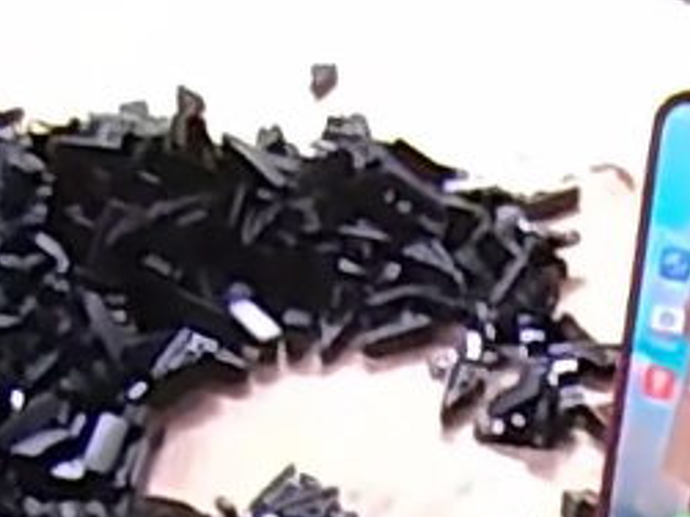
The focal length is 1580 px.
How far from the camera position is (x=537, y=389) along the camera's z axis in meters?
0.590

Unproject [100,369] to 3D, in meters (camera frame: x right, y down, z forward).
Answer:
(-0.095, 0.043, 0.622)

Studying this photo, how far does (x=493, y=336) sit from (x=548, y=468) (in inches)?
2.79

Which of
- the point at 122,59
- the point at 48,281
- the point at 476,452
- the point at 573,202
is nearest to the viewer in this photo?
the point at 476,452

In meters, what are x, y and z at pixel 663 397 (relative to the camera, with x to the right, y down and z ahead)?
(0.105, 0.046, 0.518)

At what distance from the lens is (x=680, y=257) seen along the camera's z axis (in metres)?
0.520

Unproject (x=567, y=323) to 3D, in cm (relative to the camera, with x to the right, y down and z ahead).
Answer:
(9.0, 2.6, 63.5)

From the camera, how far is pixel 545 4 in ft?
3.108

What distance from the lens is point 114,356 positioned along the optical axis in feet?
2.059

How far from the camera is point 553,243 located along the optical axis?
686mm

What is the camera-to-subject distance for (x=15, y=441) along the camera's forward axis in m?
0.581

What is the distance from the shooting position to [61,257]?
658 mm

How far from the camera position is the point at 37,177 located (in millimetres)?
689

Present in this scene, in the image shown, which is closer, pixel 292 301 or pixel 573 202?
pixel 292 301

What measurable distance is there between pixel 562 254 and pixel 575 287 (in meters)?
0.024

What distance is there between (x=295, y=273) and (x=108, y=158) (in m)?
0.100

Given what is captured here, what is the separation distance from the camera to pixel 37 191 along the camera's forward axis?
2.243 feet

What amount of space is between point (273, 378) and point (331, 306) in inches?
1.65

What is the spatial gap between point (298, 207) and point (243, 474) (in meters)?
0.146

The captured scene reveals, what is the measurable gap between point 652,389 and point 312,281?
192 millimetres

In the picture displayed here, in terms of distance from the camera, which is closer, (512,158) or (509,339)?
(509,339)

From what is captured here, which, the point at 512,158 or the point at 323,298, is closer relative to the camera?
the point at 323,298

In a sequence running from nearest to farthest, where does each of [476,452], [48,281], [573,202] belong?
[476,452]
[48,281]
[573,202]
